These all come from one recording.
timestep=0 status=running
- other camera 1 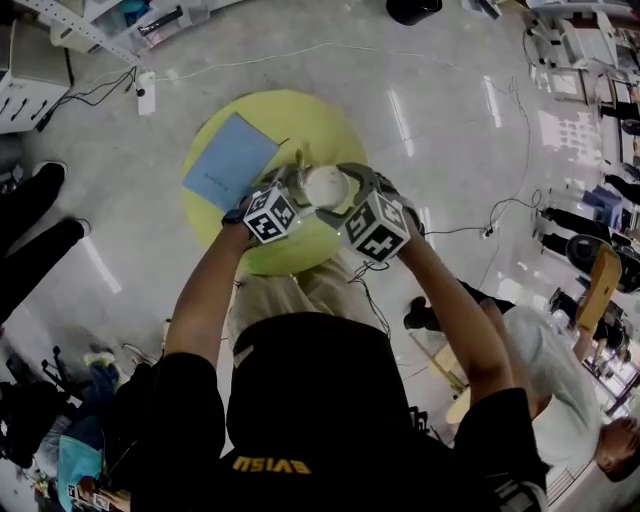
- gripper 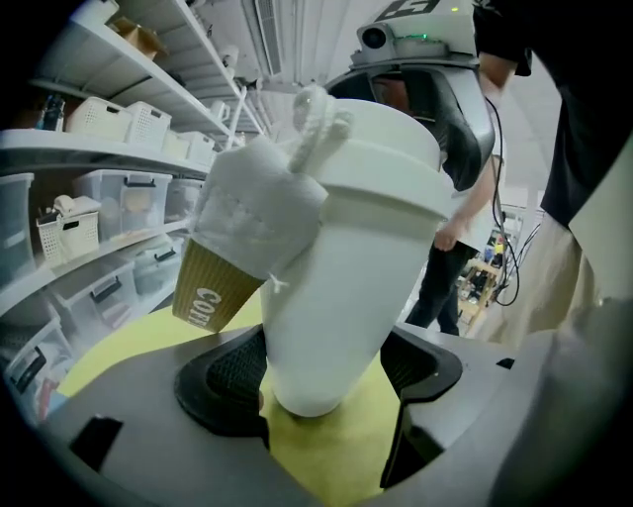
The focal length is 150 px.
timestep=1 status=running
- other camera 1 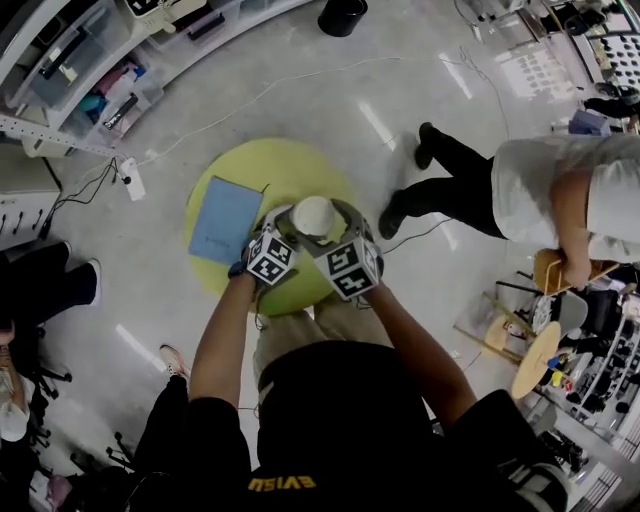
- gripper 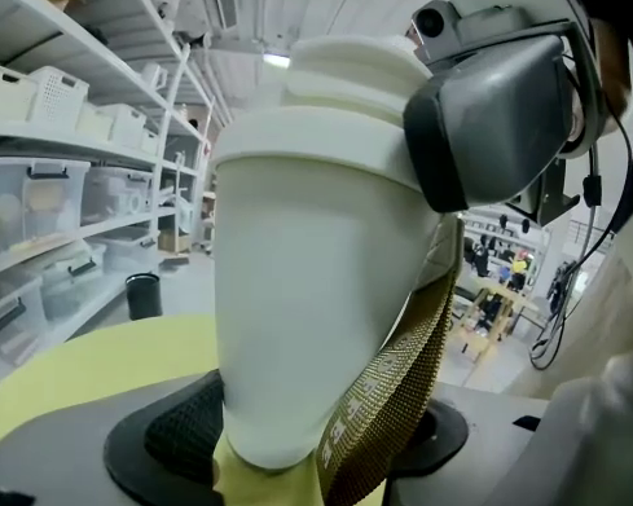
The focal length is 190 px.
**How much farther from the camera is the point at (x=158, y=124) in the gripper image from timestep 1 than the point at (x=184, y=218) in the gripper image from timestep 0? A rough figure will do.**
9 inches

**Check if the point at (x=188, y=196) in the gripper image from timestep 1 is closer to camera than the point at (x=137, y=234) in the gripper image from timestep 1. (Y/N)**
N

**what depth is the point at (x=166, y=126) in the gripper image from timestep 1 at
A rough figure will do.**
44 inches

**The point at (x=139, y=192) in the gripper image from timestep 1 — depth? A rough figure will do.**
39 inches

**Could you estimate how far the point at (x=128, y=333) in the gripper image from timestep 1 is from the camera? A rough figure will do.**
6 inches

